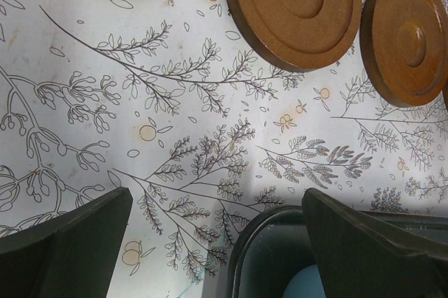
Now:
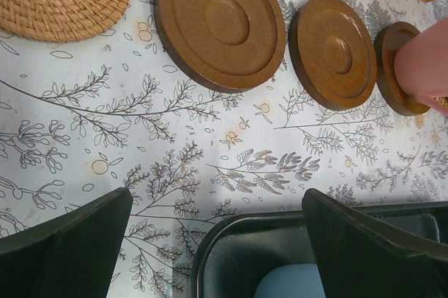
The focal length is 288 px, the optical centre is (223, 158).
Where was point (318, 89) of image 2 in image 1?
[385, 80]
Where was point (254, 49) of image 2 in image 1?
[324, 26]
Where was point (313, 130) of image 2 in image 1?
[370, 124]
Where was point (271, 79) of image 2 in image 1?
[337, 62]
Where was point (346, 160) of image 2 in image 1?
[399, 162]
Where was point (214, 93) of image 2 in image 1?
[275, 69]
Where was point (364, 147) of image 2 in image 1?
[420, 150]
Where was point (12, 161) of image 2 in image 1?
[60, 114]
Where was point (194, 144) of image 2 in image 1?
[247, 123]
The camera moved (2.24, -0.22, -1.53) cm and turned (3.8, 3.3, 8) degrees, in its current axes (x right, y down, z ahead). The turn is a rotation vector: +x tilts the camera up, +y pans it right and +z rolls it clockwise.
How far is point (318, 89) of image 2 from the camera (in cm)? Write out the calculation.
In image 1: (385, 80)
Lens distortion: small
Corrected for the turn = (385, 80) rotated by (-3.8, -3.3, -8) degrees = (351, 82)
Shift in x = 351 − 318 = 33 px
Pixels from centre = 351 − 223 = 128 px
Depth = (focal length × move right − pixels from centre × move ahead) ÷ shift = (288 × 2.24 − 128 × (-1.53)) ÷ 33 = (645.12 − (-195.84)) ÷ 33 = 840.96 ÷ 33 = 25.5 cm
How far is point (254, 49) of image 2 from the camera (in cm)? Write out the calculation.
In image 1: (324, 26)
Lens distortion: small
Corrected for the turn = (324, 26) rotated by (-3.8, -3.3, -8) degrees = (286, 39)
Shift in x = 286 − 254 = 32 px
Pixels from centre = 286 − 223 = 63 px
Depth = (focal length × move right − pixels from centre × move ahead) ÷ shift = (288 × 2.24 − 63 × (-1.53)) ÷ 32 = (645.12 − (-96.39)) ÷ 32 = 741.51 ÷ 32 = 23.2 cm
